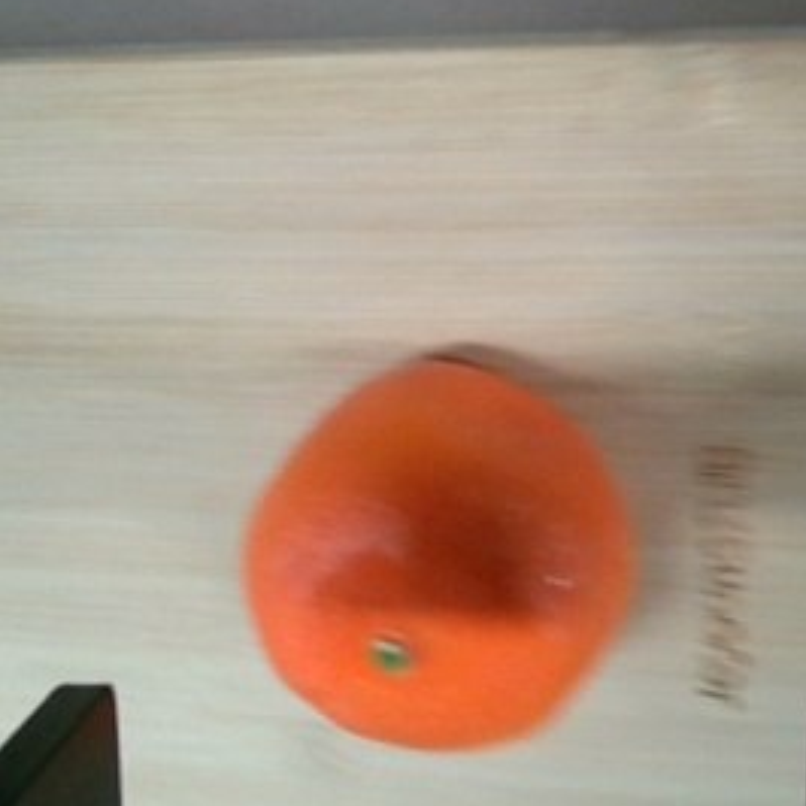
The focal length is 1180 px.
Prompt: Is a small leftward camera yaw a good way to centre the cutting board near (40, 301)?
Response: yes

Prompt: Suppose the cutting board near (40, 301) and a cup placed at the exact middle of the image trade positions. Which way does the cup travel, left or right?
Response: left

